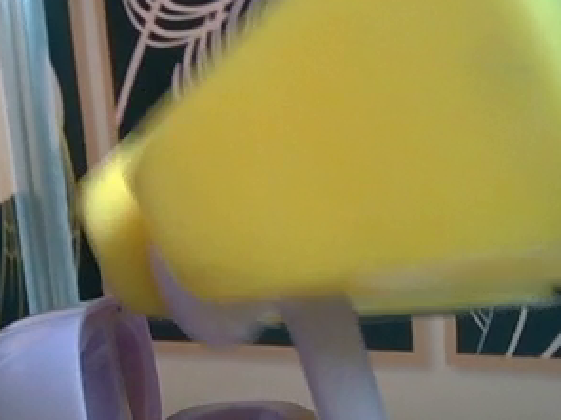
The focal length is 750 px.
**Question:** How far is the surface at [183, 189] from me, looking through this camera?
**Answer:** 6.2 cm

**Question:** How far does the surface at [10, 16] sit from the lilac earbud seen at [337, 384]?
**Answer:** 83.0 cm

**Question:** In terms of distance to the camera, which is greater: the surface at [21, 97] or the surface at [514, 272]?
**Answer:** the surface at [21, 97]

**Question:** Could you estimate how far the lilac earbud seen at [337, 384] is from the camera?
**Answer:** 7.0 cm

